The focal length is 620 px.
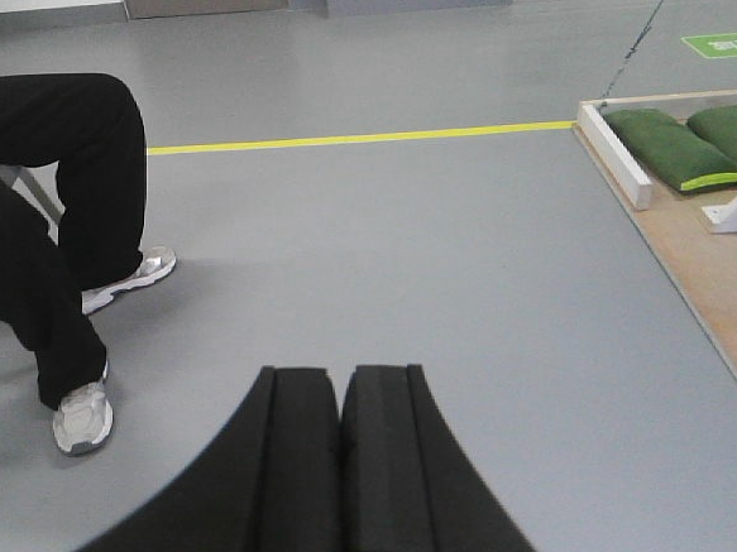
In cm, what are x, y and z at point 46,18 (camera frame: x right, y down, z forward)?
(-188.3, -150.8, 356.0)

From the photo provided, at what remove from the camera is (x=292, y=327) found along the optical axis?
1.432 m

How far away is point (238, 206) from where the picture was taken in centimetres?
186.3

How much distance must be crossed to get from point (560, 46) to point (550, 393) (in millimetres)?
1974

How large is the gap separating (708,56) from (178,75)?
7.279ft

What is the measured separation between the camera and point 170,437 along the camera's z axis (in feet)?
3.977

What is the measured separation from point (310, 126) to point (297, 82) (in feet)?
1.456

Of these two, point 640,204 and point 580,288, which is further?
point 640,204

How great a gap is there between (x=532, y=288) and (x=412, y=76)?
55.48 inches

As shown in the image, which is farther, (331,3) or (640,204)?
(331,3)

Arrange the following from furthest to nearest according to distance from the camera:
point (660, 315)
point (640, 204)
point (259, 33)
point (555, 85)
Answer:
point (259, 33), point (555, 85), point (640, 204), point (660, 315)

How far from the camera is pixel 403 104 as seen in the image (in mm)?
2368

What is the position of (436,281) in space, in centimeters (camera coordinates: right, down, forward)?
(16.5, 1.2, 152.8)

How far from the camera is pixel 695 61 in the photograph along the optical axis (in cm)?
249.5

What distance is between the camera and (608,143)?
183.6cm

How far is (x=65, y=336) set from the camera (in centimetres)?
111.7

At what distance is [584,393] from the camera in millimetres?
1235

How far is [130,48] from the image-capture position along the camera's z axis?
3.160 m

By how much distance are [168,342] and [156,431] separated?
249mm

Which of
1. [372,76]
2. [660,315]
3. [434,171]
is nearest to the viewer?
[660,315]

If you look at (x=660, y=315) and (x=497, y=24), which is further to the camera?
(x=497, y=24)

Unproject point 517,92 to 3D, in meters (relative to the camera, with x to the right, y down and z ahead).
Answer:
(0.560, -0.691, 2.368)

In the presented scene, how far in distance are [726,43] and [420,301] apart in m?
2.027
